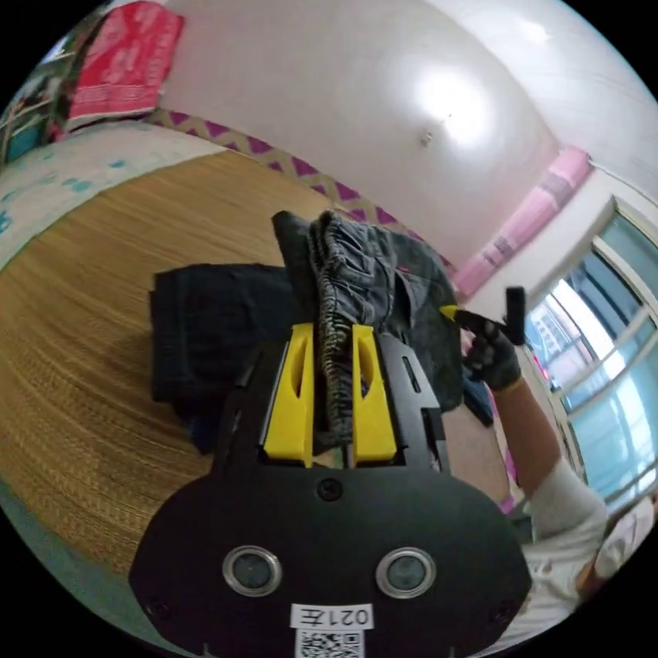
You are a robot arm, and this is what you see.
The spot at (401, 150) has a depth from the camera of 4.8 feet.
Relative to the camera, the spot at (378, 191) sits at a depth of 5.8 feet.
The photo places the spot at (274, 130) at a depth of 4.3 feet.
